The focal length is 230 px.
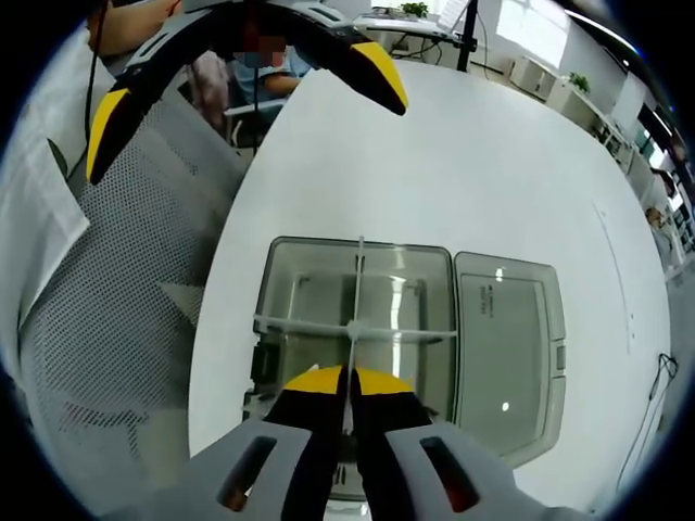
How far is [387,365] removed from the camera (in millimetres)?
151

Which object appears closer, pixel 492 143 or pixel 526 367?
pixel 526 367

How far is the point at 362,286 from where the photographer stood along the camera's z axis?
175 mm

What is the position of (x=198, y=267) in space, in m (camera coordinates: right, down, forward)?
(-0.155, 0.002, 0.202)

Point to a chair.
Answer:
(110, 327)

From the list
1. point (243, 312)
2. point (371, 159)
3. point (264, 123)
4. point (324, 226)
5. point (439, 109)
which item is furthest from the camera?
point (264, 123)

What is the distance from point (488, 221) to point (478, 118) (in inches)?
9.44

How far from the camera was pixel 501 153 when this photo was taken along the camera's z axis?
0.248 m

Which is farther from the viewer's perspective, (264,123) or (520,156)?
(264,123)

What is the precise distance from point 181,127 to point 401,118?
0.281 m

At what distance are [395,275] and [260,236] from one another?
0.125 meters

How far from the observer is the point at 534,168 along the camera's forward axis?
239 mm

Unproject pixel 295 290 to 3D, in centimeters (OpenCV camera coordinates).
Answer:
(-4.0, 1.9, 17.5)

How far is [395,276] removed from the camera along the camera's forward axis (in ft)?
0.565

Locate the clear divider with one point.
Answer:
[357,286]

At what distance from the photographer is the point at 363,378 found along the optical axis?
9.8 cm

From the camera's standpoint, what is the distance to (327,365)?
6.00 inches

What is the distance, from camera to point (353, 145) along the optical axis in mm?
247

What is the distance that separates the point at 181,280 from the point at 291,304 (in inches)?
4.85
